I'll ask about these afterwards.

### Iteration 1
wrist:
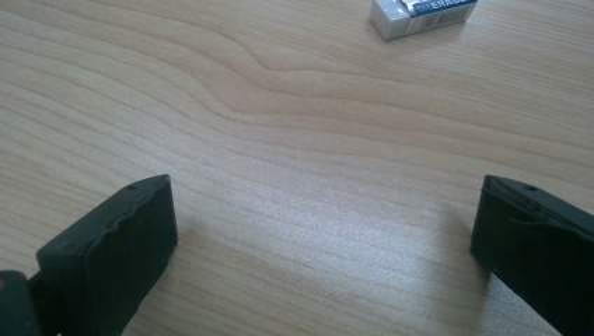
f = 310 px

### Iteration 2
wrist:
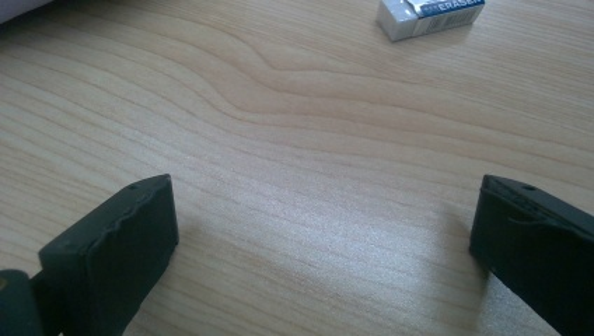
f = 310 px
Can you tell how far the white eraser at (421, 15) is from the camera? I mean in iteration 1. 12.9 cm
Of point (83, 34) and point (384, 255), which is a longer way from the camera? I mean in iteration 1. point (83, 34)
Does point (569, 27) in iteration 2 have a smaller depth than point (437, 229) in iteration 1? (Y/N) N
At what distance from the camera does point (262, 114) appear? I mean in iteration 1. 11.8 cm
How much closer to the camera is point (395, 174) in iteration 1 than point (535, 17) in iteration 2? 3.7 cm
